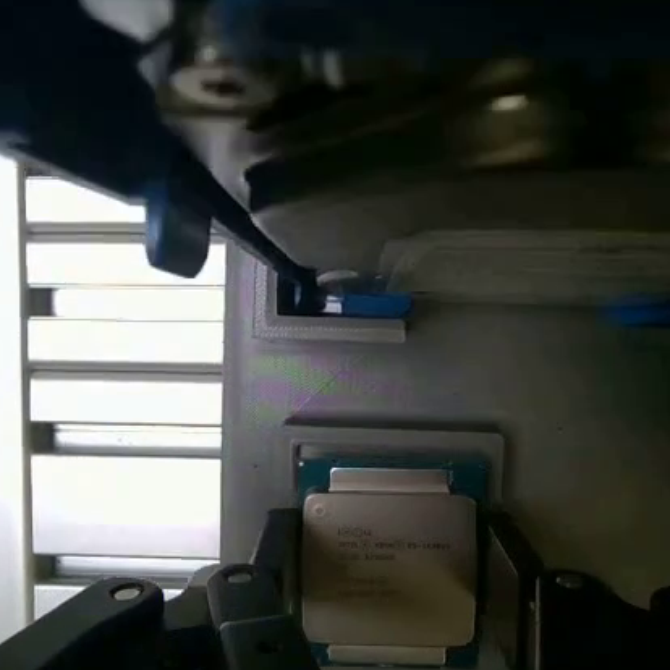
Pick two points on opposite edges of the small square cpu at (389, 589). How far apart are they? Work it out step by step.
Physical span ≈ 4.1 cm
Opposite edges: (389, 470), (389, 662)
Span in pixels = 662 − 470 = 192 px
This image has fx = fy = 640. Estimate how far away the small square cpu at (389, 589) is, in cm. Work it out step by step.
Distance = focal length × physical span ÷ span in pixels = 640 × 4.1 ÷ 192 = 13.7 cm
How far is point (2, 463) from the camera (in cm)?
18.9
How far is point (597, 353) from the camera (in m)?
0.171
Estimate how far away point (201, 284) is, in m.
0.182
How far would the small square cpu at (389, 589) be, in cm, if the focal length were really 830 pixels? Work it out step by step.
Distance = focal length × physical span ÷ span in pixels = 830 × 4.1 ÷ 192 = 17.7 cm
